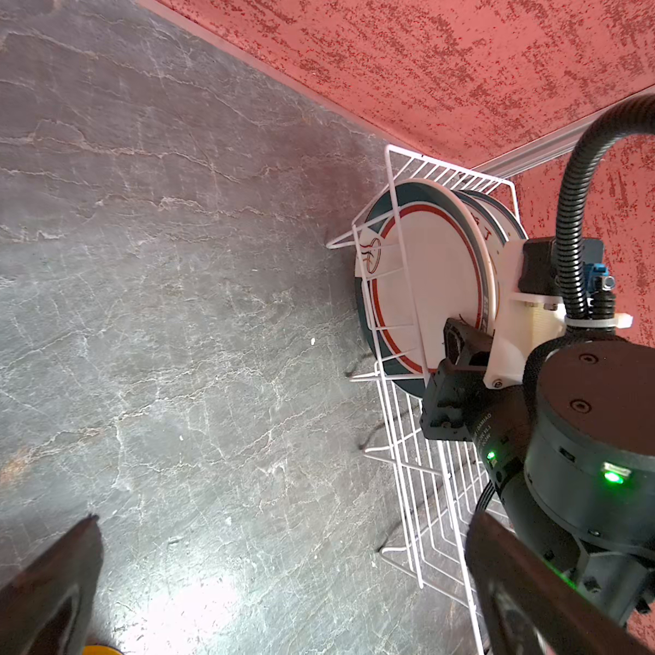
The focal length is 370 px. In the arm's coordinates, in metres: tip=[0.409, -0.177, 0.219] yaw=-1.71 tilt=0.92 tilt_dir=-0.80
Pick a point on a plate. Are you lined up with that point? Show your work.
Plate: pixel (450, 262)
Spot straight below the gripper: (86, 461)
Error right in the image ≈ 0.246 m
Error up in the image ≈ 0.151 m
Image right, in the arm's axes = (cos(yaw), sin(yaw)) = (cos(-1.71), sin(-1.71)) = (-0.139, -0.990)
Image up, in the arm's axes = (-sin(yaw), cos(yaw)) = (0.990, -0.139)
Move = error right · image right + error up · image up = 0.246 · (-0.139, -0.990) + 0.151 · (0.990, -0.139) = (0.115, -0.265) m
Target = tip + move = (0.409, -0.177) + (0.115, -0.265) = (0.524, -0.442) m
Distance to move = √(0.115² + (-0.265)²) = 0.289 m
Lined up (within 0.02 m)? 0.289 ≥ 0.02, so no
